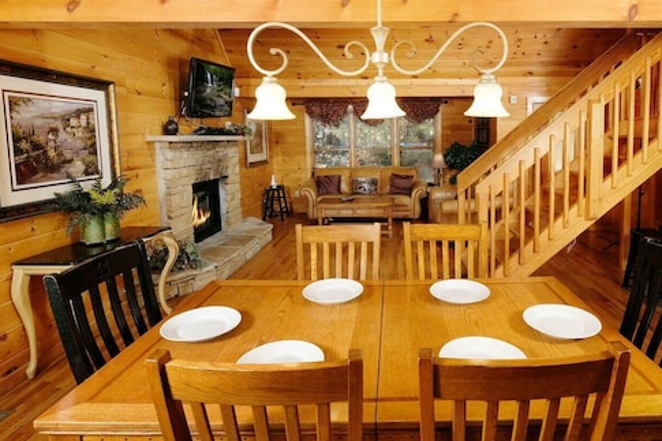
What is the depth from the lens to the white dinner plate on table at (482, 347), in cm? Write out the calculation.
Edge pixels: (438, 352), (524, 352)
Actual size across the line of sight: about 24.8 cm
Size in the image = 524 - 438 = 86 px
Focal length: about 490 px
Distance = focal length * actual size / size in the image = 490 * 24.8 / 86 = 141.3 cm
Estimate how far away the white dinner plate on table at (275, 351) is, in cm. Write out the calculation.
Edge pixels: (237, 359), (325, 356)
Actual size across the line of sight: about 25.4 cm
Size in the image = sqrt((325 - 237)^2 + (359 - 356)^2) = 88 px
Distance = focal length * actual size / size in the image = 490 * 25.4 / 88 = 141.4 cm
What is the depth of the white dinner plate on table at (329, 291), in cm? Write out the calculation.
Edge pixels: (301, 293), (364, 289)
Actual size across the line of sight: about 26.0 cm
Size in the image = sqrt((364 - 301)^2 + (293 - 289)^2) = 63 px
Distance = focal length * actual size / size in the image = 490 * 26.0 / 63 = 202.2 cm
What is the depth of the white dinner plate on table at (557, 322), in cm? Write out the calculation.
Edge pixels: (524, 322), (601, 322)
Actual size across the line of sight: about 26.4 cm
Size in the image = 601 - 524 = 77 px
Distance = focal length * actual size / size in the image = 490 * 26.4 / 77 = 168.0 cm
